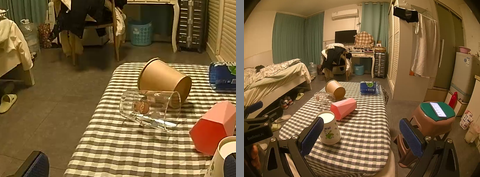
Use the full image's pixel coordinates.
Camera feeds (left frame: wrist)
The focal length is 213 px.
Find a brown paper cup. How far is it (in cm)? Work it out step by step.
Location: (165, 79)
Endpoints: (140, 71), (191, 86)
Apparent size = sqrt((191 - 140)^2 + (86 - 71)^2) = 53 px
Real size ≈ 11.1 cm
Distance from the camera = focal length * real size / apparent size = 213 * 11.1 / 53 = 44.6 cm
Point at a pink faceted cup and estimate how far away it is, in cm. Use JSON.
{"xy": [215, 126], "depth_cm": 29.3}
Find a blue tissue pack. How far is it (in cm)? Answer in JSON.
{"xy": [230, 76], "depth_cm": 48.7}
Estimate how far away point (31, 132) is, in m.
1.162
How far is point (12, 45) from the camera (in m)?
1.362
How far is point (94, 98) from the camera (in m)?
1.534
